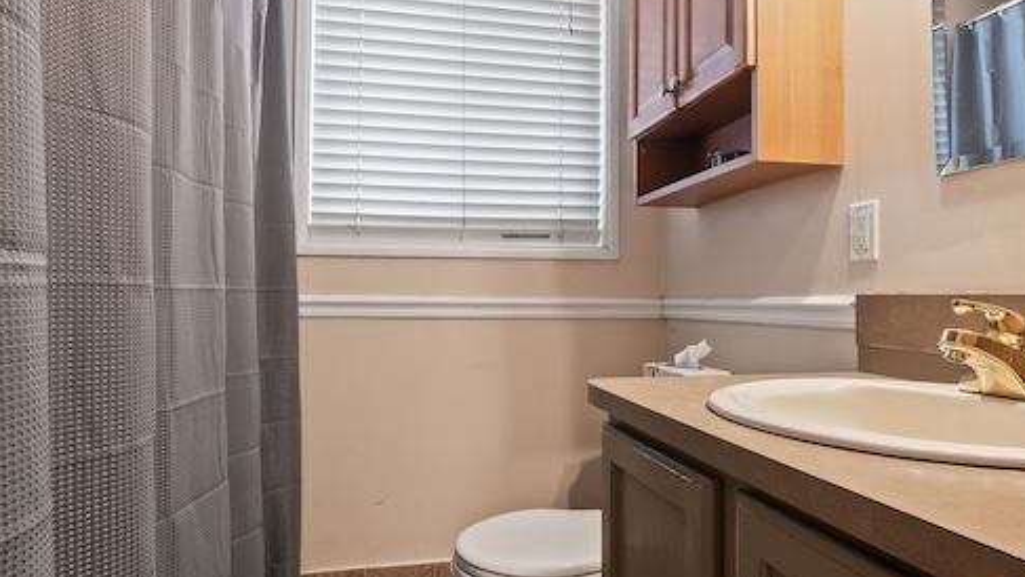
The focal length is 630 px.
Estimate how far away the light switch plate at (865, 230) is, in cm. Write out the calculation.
Opposite edges: (863, 200), (863, 262)
Real size ≈ 12.3 cm
Size in the image = 262 − 200 = 62 px
Distance = focal length × real size ÷ size in the image = 630 × 12.3 ÷ 62 = 125.0 cm
